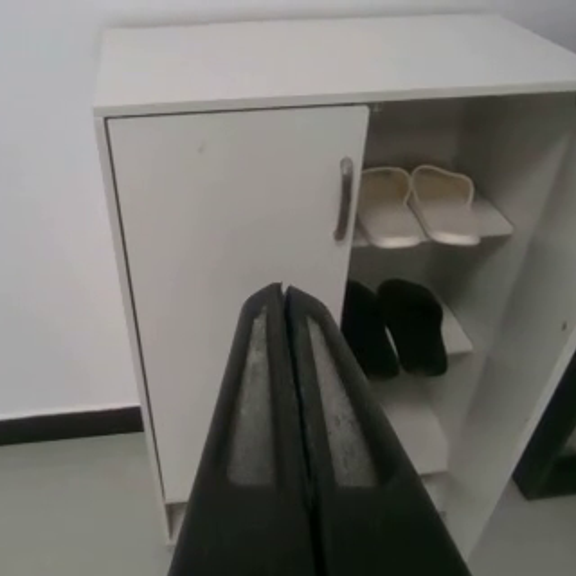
Prompt: If this image were a map with north pointing up, which of the black slipper at <411, 308> or the door handle at <348, 162> would lie further north?
Response: The door handle

Prompt: In pixel coordinates with the origin at the top-left and y increasing downward, which has the larger y value: the black slipper at <411, 308> or the door handle at <348, 162>?
Response: The black slipper

